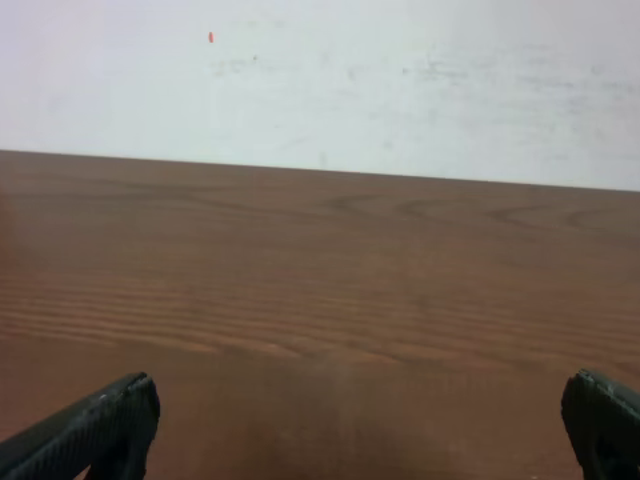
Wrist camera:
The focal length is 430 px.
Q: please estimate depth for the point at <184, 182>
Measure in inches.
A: 22.7 inches or so.
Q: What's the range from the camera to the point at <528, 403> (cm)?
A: 28.2 centimetres or so.
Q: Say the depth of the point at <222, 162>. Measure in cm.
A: 62.2 centimetres or so.
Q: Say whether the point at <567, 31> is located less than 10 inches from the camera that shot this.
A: Nope.
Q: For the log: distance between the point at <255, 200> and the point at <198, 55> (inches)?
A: Best guess: 7.8 inches.
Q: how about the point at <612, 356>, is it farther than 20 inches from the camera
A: Nope.
